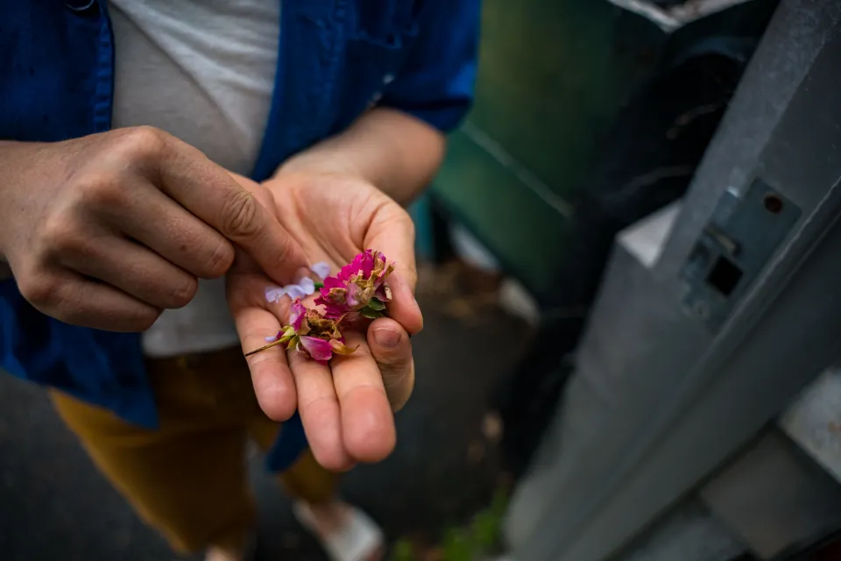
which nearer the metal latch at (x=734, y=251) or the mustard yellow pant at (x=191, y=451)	The metal latch
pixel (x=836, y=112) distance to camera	431 mm
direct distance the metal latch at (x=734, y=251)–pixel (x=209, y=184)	408 mm
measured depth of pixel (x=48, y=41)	494 mm
